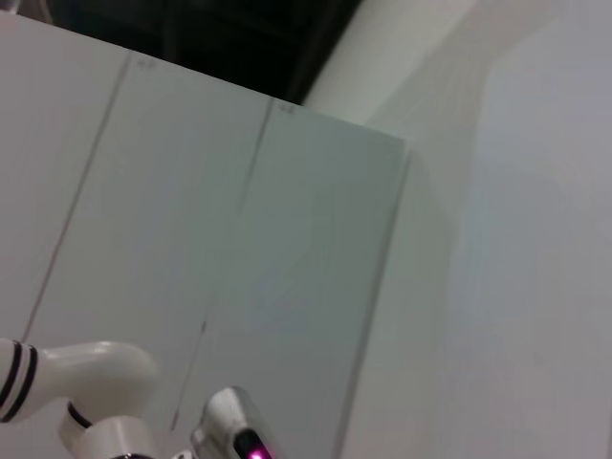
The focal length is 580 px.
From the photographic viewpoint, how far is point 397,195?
137.6 centimetres

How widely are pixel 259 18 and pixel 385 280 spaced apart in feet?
9.539

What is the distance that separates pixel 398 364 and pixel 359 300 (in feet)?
1.123

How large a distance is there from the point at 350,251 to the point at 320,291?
12.0cm

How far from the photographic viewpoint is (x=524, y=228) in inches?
30.28

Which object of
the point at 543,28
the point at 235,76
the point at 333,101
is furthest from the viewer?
the point at 235,76

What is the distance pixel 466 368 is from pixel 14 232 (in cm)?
105.1

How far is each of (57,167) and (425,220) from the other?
2.824ft

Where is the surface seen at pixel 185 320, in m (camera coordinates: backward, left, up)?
(-1.342, 0.293, -0.208)

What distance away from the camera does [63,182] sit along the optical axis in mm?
1365

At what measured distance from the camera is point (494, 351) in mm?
749

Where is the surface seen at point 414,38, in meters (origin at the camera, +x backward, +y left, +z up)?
(-1.507, -0.263, 0.498)

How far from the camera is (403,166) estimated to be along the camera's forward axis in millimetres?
1364

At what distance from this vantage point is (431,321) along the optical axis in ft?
3.141

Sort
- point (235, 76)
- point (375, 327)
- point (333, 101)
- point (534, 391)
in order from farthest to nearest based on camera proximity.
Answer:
point (235, 76) > point (333, 101) > point (375, 327) > point (534, 391)

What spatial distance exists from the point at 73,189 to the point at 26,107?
22.5cm

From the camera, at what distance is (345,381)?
134.5 cm

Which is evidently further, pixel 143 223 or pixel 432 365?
pixel 143 223

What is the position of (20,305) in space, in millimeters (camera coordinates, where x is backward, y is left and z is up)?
(-1308, 653, -166)

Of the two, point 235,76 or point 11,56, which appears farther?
point 235,76

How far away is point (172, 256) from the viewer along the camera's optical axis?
4.476ft

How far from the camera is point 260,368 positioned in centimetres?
133.8
